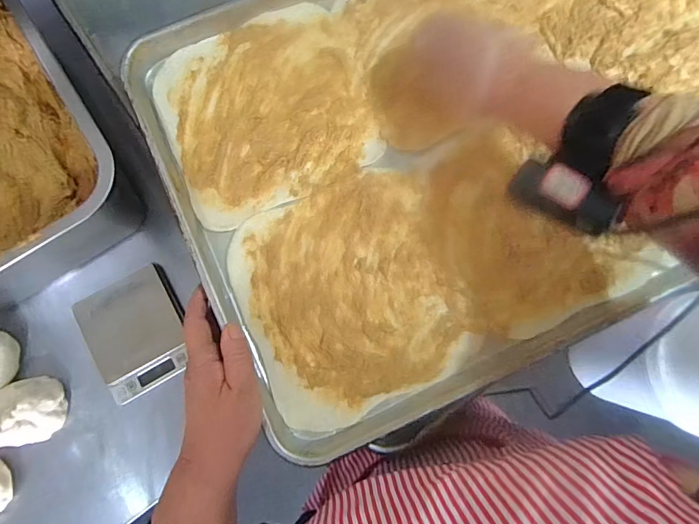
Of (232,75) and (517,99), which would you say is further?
(232,75)

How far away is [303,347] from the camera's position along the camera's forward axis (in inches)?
14.93

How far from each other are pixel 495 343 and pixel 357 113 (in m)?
0.244

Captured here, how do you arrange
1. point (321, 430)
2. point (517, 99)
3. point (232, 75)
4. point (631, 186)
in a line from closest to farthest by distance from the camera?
point (631, 186)
point (517, 99)
point (321, 430)
point (232, 75)

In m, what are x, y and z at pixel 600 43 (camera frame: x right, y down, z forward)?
(0.248, -0.218, 0.448)

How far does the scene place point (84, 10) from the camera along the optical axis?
1.415 ft

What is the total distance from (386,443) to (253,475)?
0.118 metres

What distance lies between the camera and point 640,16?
0.456 m

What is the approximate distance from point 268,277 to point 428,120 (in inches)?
8.29

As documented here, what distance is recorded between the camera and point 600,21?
452mm

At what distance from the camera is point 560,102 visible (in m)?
0.318

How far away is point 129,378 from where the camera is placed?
471mm

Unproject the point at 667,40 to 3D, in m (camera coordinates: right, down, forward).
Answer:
(0.316, -0.222, 0.456)

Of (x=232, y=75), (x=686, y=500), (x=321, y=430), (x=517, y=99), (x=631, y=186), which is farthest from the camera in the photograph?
(x=232, y=75)

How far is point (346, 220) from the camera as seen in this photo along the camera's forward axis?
0.401 metres

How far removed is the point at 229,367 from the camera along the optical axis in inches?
13.03

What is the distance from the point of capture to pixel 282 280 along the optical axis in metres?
0.384

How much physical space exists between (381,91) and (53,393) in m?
0.465

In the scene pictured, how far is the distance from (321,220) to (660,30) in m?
0.393

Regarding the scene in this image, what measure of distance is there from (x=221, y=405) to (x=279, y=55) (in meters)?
0.323

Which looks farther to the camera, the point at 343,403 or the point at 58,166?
the point at 58,166

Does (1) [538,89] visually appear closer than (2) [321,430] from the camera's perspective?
Yes

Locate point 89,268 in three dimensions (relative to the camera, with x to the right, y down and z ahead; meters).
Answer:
(-0.315, 0.009, 0.507)
